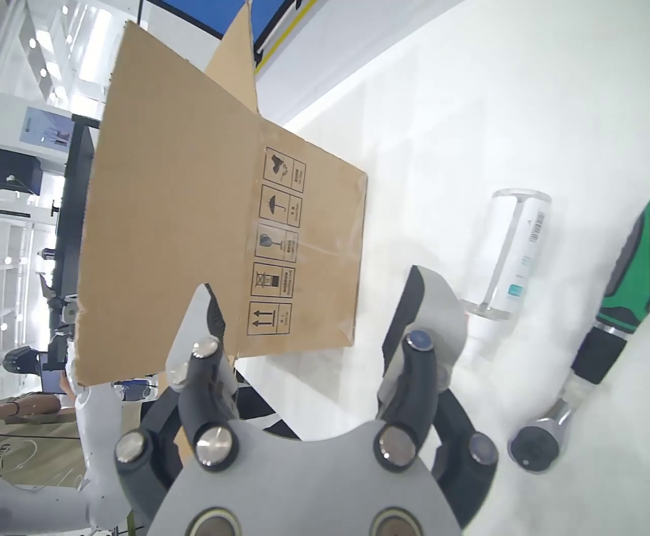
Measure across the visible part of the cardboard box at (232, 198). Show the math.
True size ≈ 29.0 cm
Opposite edges: (89, 187), (363, 209)
Size in the image = √((363 − 89)² + (209 − 187)²) = 275 px
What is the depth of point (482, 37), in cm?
22.8
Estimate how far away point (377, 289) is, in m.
0.319
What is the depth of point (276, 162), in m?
0.258
